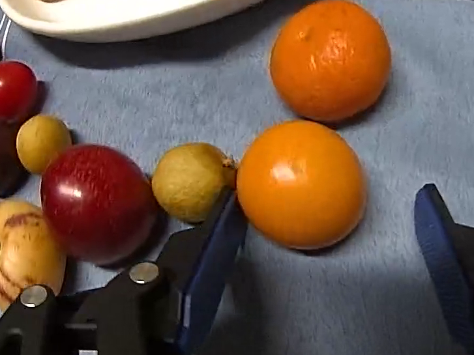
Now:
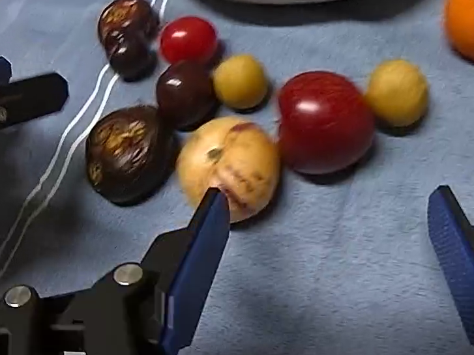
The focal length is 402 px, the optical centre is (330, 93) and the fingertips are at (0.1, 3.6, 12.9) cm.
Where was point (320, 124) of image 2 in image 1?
[80, 217]
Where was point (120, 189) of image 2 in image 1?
out of view
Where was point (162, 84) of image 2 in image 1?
out of view
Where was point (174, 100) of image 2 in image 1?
out of view
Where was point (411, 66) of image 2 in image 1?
[198, 142]
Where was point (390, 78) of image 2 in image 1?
[167, 161]
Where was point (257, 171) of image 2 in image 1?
[27, 274]
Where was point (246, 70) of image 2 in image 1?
[40, 135]
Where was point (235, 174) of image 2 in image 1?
[6, 276]
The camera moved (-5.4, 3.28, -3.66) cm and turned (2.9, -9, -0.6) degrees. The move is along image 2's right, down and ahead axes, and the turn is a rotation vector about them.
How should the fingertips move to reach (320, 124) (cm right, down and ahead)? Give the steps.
Match in image 1: (80, 217)
Lens distortion: too large to triangulate
Depth ≈ 14.2 cm
Right of the camera = (x - centre x) × depth / focal length = (320 - 330) × 14.2 / 402 = -0.4 cm
Down from the camera = (y - centre y) × depth / focal length = (124 - 93) × 14.2 / 402 = 1.1 cm
Offset = (right, down, depth) - fingertips = (-0.4, 1.1, 14.2) - (0.1, 3.6, 12.9) = (-0.5, -2.5, 1.3) cm
Between the fingers? no
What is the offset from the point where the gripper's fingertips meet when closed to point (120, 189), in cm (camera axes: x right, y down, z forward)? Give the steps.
Match in image 1: out of view, so can't triangulate
Depth ≈ 15.1 cm
Right of the camera ≈ -9.0 cm
Down from the camera ≈ 4.1 cm
Offset = (right, down, depth) - fingertips = (-9.0, 4.1, 15.1) - (0.1, 3.6, 12.9) = (-9.1, 0.5, 2.2) cm
Between the fingers? no
